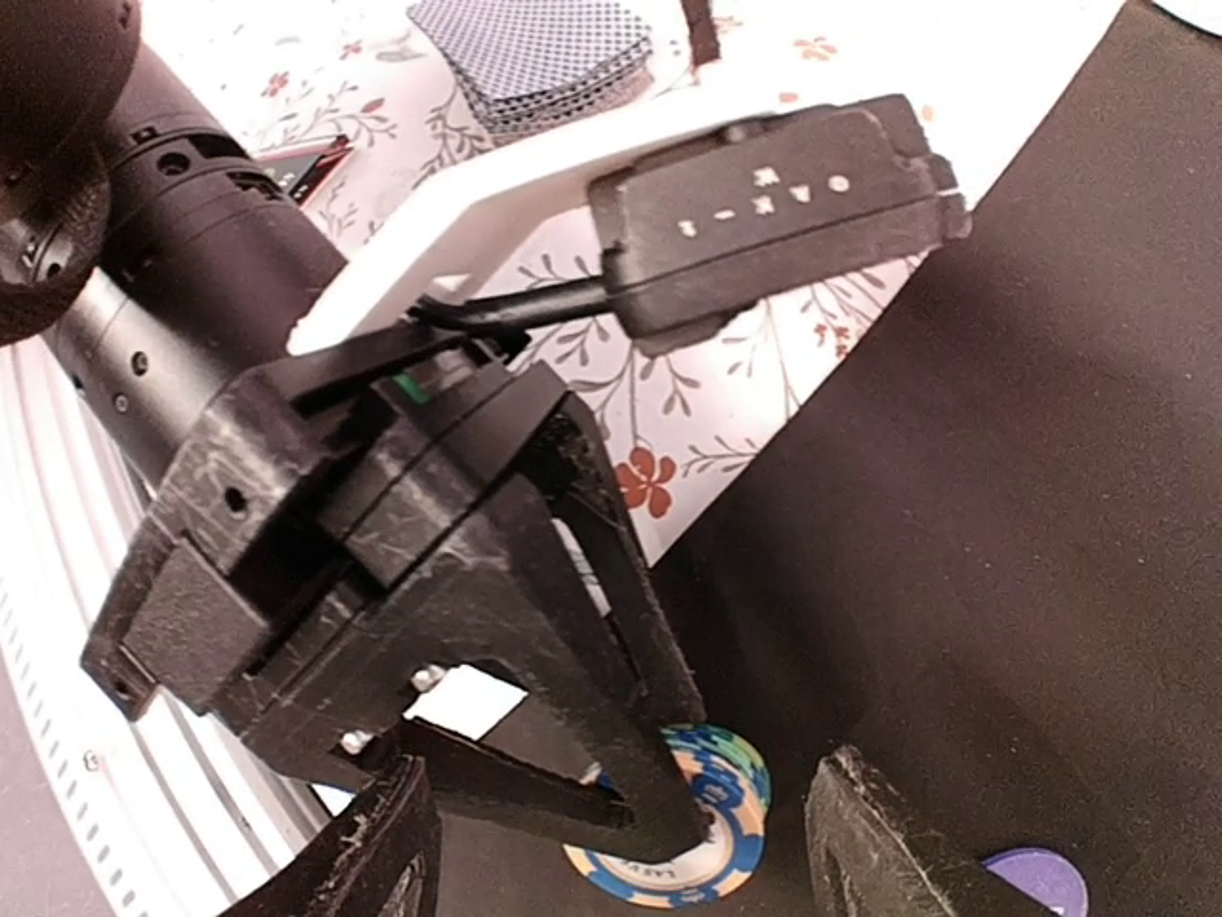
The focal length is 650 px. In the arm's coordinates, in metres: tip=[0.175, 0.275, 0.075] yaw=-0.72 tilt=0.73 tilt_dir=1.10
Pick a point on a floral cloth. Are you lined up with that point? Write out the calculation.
Floral cloth: pixel (287, 71)
Going straight down, the gripper lands at: (625, 785)
Gap right in the picture ≈ -0.179 m
Gap up in the picture ≈ 0.286 m
Picture right, in the arm's axes = (cos(yaw), sin(yaw)) = (cos(-0.72), sin(-0.72)) = (0.752, -0.659)
Picture up, in the arm's axes = (-sin(yaw), cos(yaw)) = (0.659, 0.752)
Move = gap right × picture right + gap up × picture up = -0.179 × (0.752, -0.659) + 0.286 × (0.659, 0.752) = (0.054, 0.333) m
Goal = tip + move = (0.175, 0.275) + (0.054, 0.333) = (0.229, 0.608) m
Distance to move = √(0.054² + 0.333²) = 0.337 m
Lined up (within 0.02 m)? 0.337 ≥ 0.02, so no
